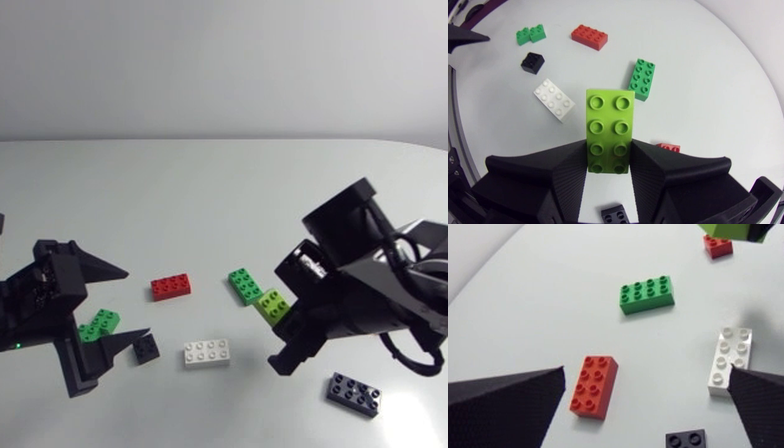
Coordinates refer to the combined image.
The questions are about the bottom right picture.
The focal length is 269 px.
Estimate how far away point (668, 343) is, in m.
0.280
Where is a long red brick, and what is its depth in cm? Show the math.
Location: (594, 386)
Endpoints: (576, 381), (611, 390)
Size in the image = sqrt((611 - 576)^2 + (390 - 381)^2) = 36 px
Real size: about 3.5 cm
Distance from the camera = focal length * real size / size in the image = 269 * 3.5 / 36 = 26.2 cm
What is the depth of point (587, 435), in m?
0.234
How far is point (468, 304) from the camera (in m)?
0.508
